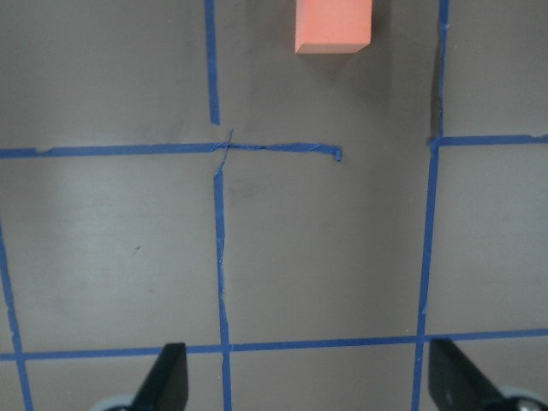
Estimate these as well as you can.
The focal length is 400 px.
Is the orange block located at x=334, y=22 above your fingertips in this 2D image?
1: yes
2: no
1
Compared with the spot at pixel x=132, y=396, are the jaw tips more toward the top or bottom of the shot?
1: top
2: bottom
1
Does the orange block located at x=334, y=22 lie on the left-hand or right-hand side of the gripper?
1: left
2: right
2
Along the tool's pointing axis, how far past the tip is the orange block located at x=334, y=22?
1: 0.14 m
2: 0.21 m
2
